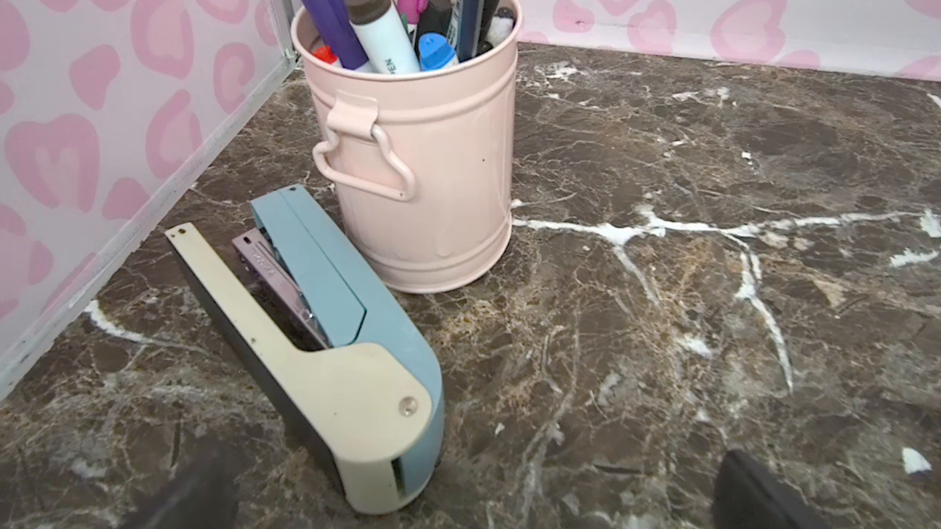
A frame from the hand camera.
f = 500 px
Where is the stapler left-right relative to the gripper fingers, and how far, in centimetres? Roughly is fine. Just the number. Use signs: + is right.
-4
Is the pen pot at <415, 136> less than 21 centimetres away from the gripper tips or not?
yes
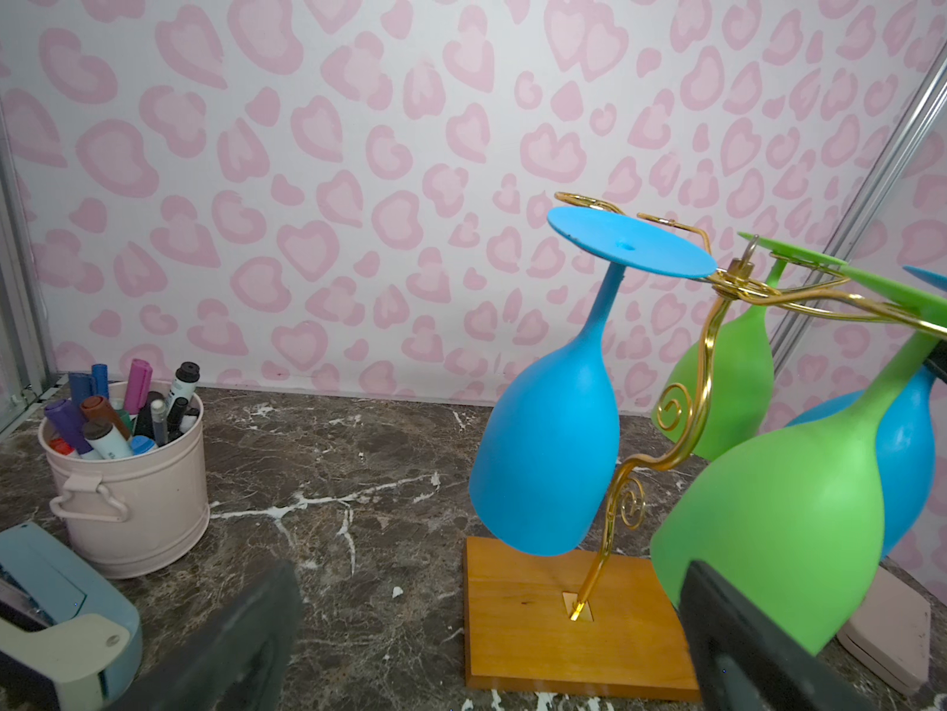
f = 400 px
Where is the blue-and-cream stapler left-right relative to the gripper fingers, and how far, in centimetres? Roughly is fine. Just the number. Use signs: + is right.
-27
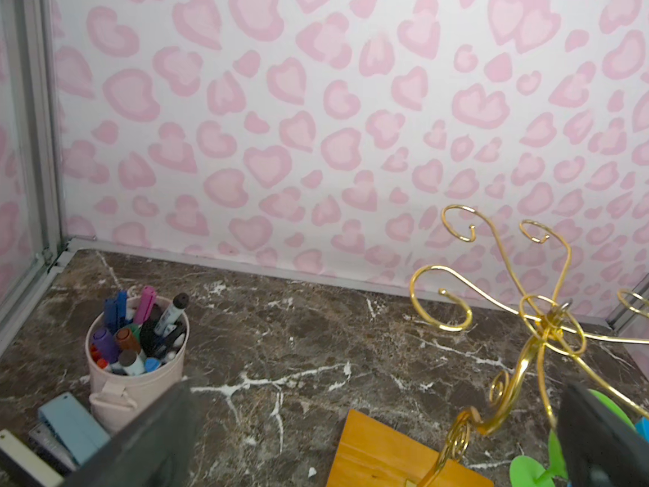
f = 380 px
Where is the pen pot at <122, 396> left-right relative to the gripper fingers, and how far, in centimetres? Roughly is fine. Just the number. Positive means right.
-24
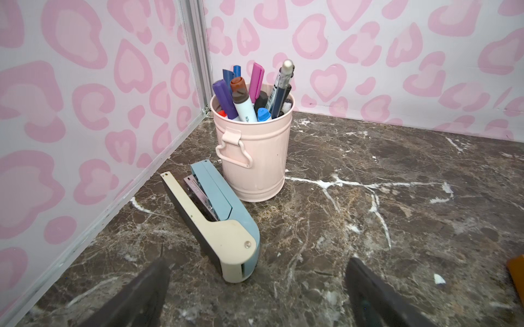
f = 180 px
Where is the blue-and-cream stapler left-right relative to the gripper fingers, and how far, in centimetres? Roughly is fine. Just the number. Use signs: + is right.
-3
